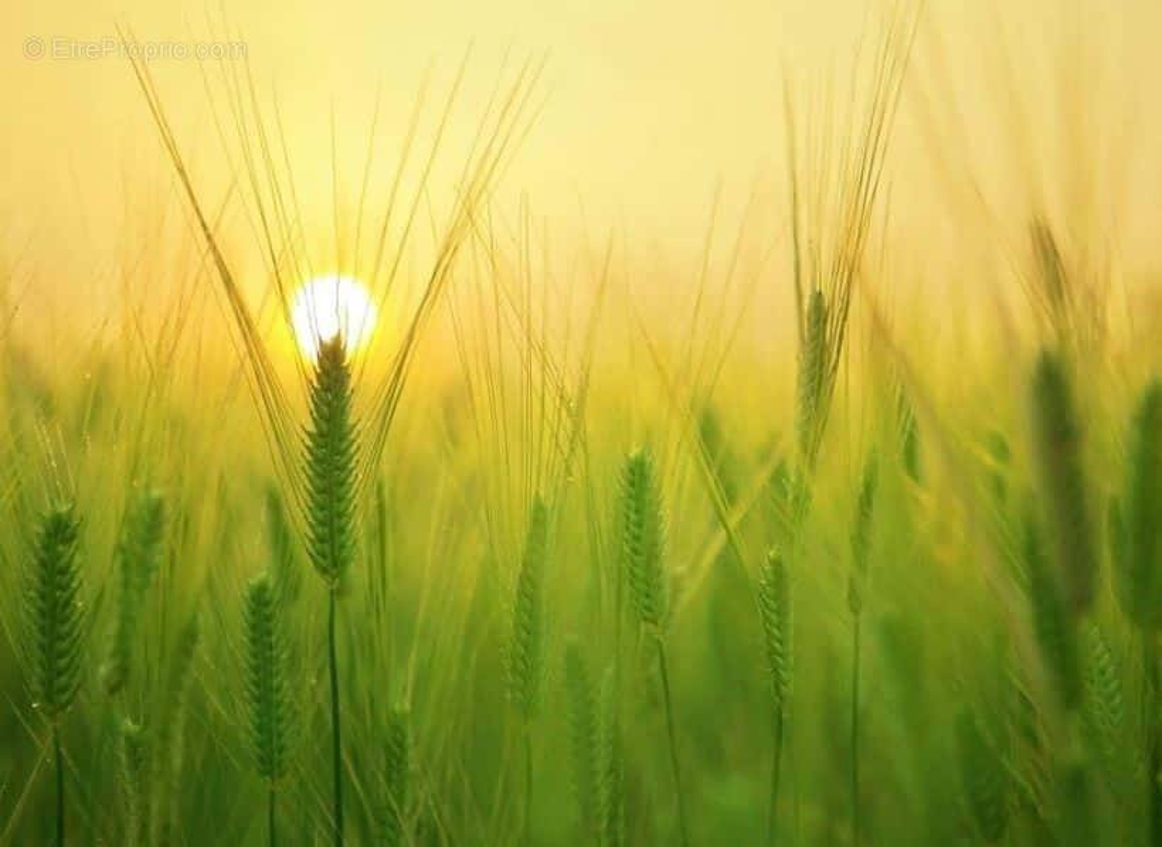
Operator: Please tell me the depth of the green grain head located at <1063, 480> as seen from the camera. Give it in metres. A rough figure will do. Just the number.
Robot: 0.53
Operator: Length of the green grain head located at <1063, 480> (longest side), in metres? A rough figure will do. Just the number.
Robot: 0.08
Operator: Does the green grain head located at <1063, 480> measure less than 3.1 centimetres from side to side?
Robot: Yes
